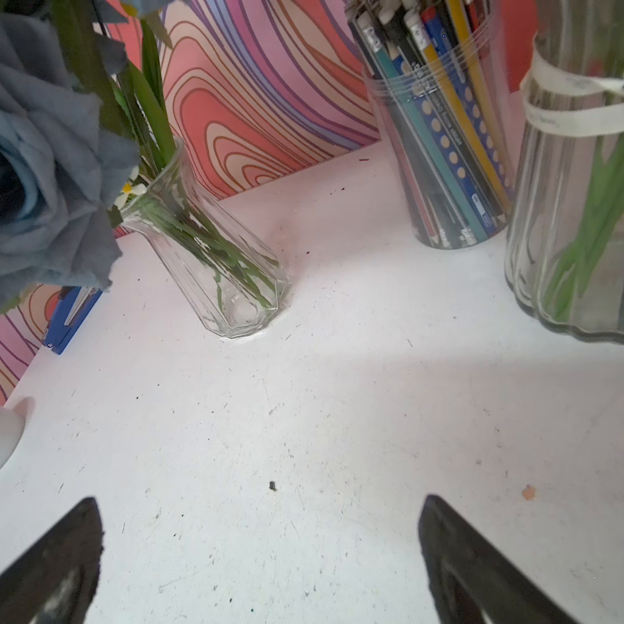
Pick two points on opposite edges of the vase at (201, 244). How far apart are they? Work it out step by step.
Actual span ≈ 17.4 cm
Edge pixels: (150, 183), (267, 323)
Span in pixels = √((267 − 150)² + (323 − 183)²) = 182 px
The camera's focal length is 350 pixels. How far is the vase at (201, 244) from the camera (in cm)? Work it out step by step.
Depth = focal length × actual span / span in pixels = 350 × 17.4 / 182 = 33.5 cm
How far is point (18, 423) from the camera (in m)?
0.58
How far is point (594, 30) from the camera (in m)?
0.12
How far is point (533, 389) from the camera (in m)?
0.22
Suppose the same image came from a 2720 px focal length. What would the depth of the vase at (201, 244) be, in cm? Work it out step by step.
Depth = focal length × actual span / span in pixels = 2720 × 17.4 / 182 = 260.0 cm
